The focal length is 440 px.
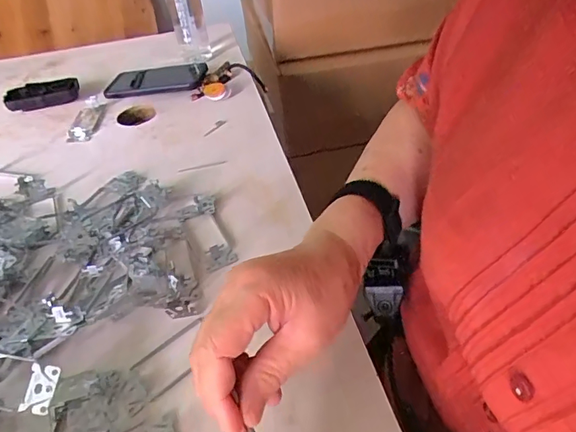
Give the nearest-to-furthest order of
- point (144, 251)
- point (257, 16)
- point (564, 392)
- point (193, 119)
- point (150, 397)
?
point (564, 392)
point (150, 397)
point (144, 251)
point (193, 119)
point (257, 16)

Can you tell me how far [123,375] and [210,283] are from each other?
10.7 centimetres

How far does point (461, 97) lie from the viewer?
26.2cm

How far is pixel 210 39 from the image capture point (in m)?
0.77

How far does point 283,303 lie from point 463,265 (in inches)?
4.09

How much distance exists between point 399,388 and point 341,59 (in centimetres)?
74.3

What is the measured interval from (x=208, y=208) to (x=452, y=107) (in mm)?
289

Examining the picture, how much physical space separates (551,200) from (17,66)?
3.024ft

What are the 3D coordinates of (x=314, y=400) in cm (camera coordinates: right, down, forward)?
(1.9, 13.6, 32.1)

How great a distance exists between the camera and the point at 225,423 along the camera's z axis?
243mm

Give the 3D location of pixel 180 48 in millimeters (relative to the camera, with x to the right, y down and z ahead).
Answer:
(-187, -290, 758)

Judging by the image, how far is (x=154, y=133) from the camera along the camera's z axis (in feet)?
1.99

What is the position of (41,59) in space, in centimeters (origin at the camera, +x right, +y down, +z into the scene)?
(-46.0, -29.4, 81.8)

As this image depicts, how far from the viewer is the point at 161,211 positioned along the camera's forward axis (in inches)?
18.87

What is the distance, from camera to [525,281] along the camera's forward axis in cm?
21.3

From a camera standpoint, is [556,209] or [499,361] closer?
[556,209]

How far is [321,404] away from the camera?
1.049ft

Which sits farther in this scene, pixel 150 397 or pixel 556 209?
pixel 150 397

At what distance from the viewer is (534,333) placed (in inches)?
8.27

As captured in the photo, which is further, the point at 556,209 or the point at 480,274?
the point at 480,274

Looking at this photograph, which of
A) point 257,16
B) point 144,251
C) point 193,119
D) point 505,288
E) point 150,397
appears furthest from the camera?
point 257,16

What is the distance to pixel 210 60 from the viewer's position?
2.440 feet

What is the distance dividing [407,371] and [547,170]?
207 millimetres
